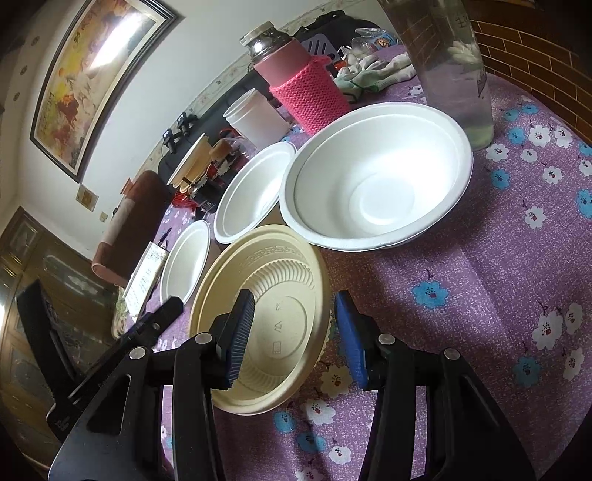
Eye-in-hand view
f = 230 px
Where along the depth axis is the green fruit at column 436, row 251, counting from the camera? I'd need a view that shows the green fruit, and this one doesn't.
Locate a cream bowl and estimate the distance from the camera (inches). column 274, row 326, 7.5 inches
